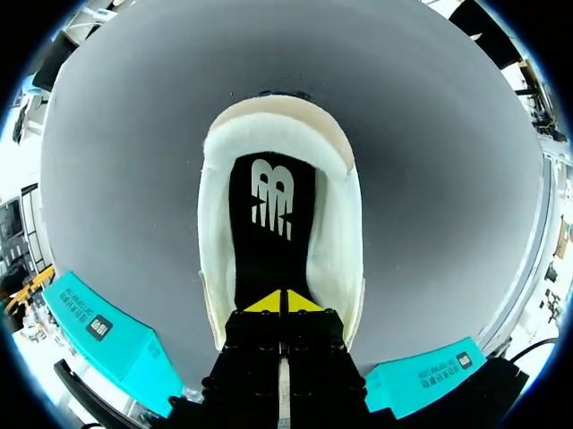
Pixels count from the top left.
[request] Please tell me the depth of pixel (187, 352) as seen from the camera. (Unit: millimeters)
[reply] 255 millimeters
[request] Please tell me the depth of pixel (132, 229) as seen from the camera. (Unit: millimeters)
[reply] 186 millimeters
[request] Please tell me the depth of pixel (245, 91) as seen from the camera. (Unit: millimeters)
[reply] 142 millimeters
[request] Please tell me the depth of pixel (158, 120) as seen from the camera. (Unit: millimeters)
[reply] 149 millimeters
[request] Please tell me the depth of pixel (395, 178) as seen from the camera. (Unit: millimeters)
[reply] 159 millimeters
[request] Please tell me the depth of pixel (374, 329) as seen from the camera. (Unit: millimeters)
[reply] 216 millimeters
